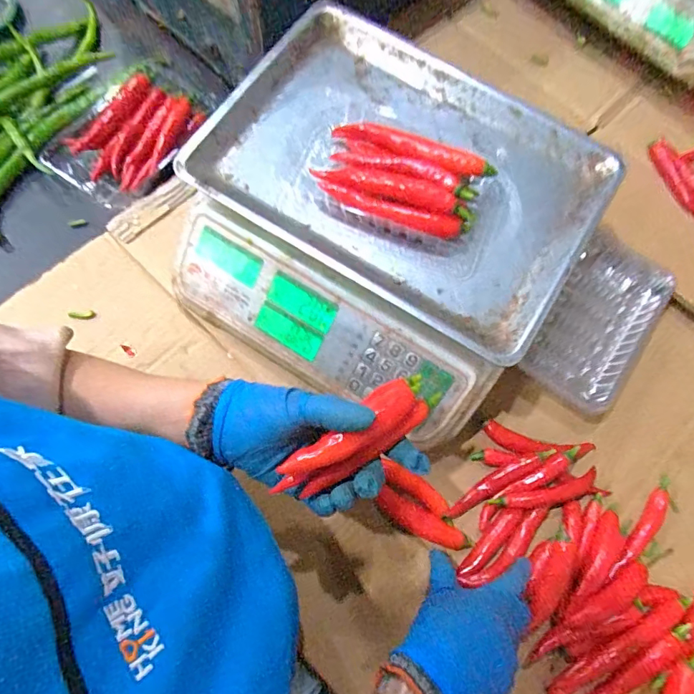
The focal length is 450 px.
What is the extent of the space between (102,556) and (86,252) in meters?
0.42

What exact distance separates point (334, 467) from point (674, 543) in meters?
0.36

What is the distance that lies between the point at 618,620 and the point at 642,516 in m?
0.10

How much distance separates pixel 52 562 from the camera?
16.2 cm

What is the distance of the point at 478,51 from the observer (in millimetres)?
635

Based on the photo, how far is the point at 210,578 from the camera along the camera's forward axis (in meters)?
0.23

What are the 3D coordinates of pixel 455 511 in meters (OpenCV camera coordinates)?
(0.105, 0.161, 0.421)

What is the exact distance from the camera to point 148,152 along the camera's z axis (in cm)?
54.1

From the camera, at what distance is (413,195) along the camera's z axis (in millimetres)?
393

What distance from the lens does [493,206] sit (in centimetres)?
42.3

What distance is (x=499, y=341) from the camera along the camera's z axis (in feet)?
1.23

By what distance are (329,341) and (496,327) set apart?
0.493 feet

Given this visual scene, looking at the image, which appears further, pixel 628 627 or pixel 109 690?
pixel 628 627

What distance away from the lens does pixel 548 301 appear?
378mm

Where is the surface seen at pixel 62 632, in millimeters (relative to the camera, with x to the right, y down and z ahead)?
(-101, 101, 151)

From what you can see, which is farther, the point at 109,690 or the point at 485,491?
the point at 485,491

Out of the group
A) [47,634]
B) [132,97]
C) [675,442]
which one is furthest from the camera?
[132,97]

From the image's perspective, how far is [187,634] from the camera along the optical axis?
0.20 m

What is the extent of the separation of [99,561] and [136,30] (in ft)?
2.18

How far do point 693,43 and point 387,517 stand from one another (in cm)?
65.6

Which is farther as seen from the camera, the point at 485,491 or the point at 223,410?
the point at 485,491

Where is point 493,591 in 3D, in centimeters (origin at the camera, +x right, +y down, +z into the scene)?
(11.9, 20.0, 34.8)

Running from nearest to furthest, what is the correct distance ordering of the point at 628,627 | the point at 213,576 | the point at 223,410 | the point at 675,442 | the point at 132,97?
the point at 213,576 < the point at 223,410 < the point at 628,627 < the point at 675,442 < the point at 132,97
